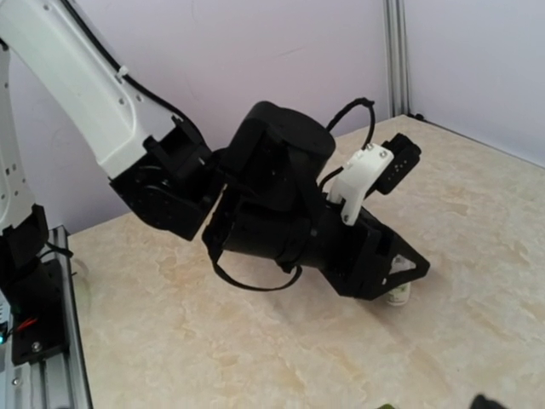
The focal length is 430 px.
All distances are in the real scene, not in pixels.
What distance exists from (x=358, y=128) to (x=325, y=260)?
615mm

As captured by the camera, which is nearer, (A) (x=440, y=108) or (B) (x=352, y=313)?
(B) (x=352, y=313)

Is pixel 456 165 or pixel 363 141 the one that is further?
pixel 363 141

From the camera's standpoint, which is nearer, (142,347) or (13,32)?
(13,32)

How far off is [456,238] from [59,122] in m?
0.616

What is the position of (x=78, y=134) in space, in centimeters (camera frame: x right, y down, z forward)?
(-31.3, -11.7, 67.9)

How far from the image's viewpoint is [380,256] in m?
0.365

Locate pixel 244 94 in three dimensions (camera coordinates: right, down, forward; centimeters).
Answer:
(-4.3, -20.2, 78.0)

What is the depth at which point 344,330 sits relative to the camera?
1.399 feet

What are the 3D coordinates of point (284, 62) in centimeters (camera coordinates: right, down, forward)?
(3.1, -26.6, 79.0)

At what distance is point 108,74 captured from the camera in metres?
0.312

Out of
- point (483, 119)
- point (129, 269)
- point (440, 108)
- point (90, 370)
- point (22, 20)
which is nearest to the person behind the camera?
point (22, 20)

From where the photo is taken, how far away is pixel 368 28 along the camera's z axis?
843 mm

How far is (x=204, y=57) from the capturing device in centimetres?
72.0

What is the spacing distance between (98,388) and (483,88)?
0.758 meters

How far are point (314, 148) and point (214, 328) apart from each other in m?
0.250

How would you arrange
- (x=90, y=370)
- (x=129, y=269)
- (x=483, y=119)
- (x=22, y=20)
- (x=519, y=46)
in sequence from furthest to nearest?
(x=483, y=119), (x=519, y=46), (x=129, y=269), (x=90, y=370), (x=22, y=20)

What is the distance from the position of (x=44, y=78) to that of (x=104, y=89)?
0.052 m

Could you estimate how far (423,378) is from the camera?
359mm

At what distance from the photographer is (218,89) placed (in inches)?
29.68

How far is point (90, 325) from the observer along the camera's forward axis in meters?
0.489

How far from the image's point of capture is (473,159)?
68.4 centimetres

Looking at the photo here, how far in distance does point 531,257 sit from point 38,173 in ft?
2.400
